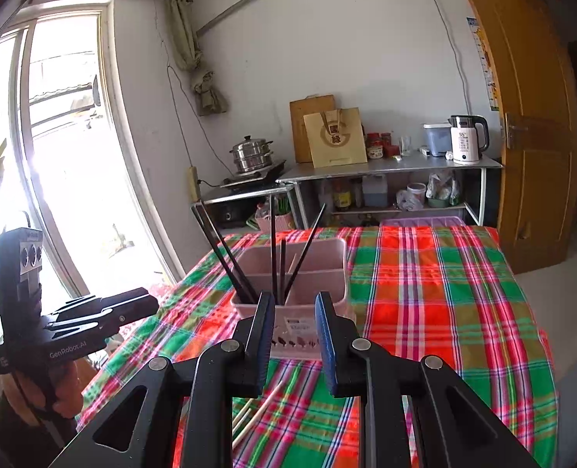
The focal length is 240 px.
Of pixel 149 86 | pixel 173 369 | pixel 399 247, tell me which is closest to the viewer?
pixel 173 369

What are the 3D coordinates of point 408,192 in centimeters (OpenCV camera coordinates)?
(74.8, -26.5, 133.9)

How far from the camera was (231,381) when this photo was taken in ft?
0.203

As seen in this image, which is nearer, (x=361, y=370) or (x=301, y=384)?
(x=361, y=370)

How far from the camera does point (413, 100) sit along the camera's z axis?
1.171 meters

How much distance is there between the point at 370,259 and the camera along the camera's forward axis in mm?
484

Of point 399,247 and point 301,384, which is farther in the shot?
point 399,247

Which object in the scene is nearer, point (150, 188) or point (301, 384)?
point (301, 384)

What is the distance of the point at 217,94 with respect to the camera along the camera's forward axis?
156.2 cm

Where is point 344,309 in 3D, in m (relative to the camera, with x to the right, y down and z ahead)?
(0.064, 0.086, 0.255)

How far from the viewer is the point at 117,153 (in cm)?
111.4

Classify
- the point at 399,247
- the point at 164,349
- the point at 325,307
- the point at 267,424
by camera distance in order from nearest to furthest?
1. the point at 325,307
2. the point at 267,424
3. the point at 164,349
4. the point at 399,247

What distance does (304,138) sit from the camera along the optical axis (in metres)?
1.502

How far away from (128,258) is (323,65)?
10.900ft

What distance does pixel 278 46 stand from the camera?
1.280 m

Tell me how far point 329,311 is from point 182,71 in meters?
1.889

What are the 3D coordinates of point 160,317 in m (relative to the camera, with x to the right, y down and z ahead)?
(-0.289, 0.186, 0.459)

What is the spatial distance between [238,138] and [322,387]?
1.773 m

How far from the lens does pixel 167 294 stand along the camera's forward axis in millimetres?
543

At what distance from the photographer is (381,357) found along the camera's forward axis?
0.228ft

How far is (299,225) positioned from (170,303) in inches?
37.64

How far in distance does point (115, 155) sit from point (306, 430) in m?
1.596

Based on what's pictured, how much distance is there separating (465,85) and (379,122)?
68.2 centimetres
